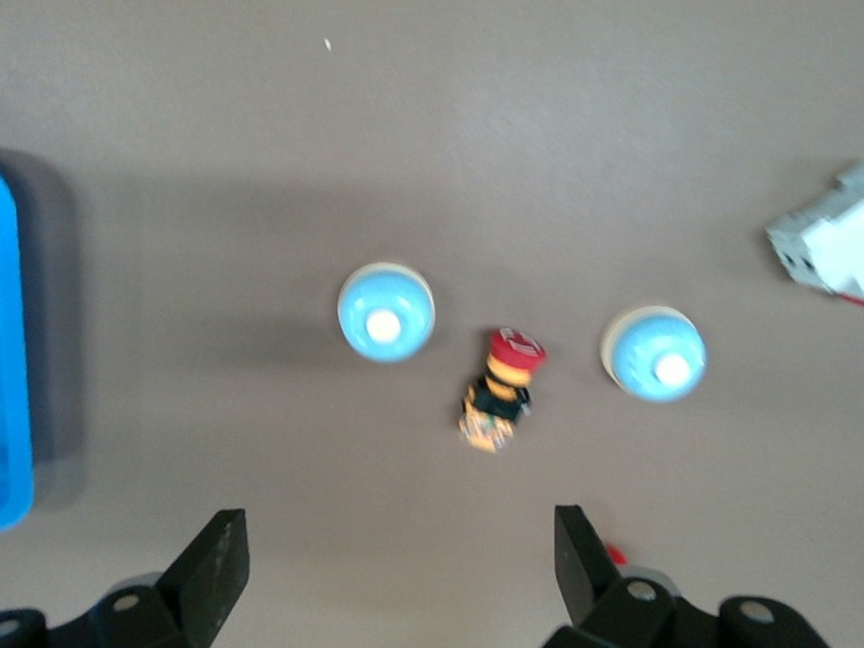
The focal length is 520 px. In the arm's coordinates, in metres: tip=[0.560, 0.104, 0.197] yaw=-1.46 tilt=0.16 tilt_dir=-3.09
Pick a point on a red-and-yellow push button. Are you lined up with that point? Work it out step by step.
Red-and-yellow push button: pixel (500, 392)
Where the gripper would land: (417, 345)
Offset right in the picture ~ 0.054 m
Offset up in the picture ~ -0.036 m
Picture right, in the arm's axes = (cos(yaw), sin(yaw)) = (cos(-1.46), sin(-1.46)) = (0.111, -0.994)
Picture up, in the arm's axes = (-sin(yaw), cos(yaw)) = (0.994, 0.111)
Move = offset right * picture right + offset up * picture up = 0.054 * (0.111, -0.994) + (-0.036) * (0.994, 0.111) = (-0.030, -0.058) m
New position = tip + move = (0.560, 0.104) + (-0.030, -0.058) = (0.530, 0.046) m
Length of the move = sqrt((-0.030)**2 + (-0.058)**2) = 0.065 m
Lined up (within 0.02 m)? 0.065 >= 0.02, so no
